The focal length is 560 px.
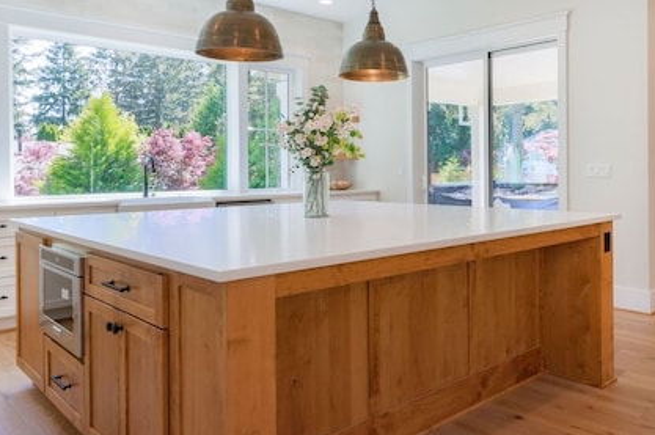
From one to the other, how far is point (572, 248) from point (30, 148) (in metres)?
4.21

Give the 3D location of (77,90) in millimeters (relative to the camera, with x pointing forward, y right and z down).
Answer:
(4879, -2176, -1112)

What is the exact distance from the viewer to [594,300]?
9.26 feet

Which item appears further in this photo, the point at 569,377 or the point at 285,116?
the point at 285,116

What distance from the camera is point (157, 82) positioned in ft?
17.5

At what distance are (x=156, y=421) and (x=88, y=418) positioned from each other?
590 millimetres

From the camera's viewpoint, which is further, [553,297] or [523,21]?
[523,21]

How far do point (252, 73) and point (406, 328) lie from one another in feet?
14.0

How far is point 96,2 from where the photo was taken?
186 inches

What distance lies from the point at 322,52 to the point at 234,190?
191 cm

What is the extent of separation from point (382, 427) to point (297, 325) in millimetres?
621

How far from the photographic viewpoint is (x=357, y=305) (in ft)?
7.01

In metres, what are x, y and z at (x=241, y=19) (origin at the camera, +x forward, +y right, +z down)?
(2.30, -0.36, -0.82)

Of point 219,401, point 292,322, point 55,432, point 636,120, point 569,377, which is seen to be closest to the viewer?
point 219,401

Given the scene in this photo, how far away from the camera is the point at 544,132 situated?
4824 mm

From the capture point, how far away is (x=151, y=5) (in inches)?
199

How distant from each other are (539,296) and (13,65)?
428 cm

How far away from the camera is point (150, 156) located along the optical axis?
5.22m

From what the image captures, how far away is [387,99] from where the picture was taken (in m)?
6.11

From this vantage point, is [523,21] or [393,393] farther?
[523,21]

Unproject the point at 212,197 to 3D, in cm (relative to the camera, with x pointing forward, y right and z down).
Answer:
(527, -108, -20)

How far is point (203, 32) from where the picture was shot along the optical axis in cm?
233

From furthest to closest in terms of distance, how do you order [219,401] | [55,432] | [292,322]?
[55,432], [292,322], [219,401]
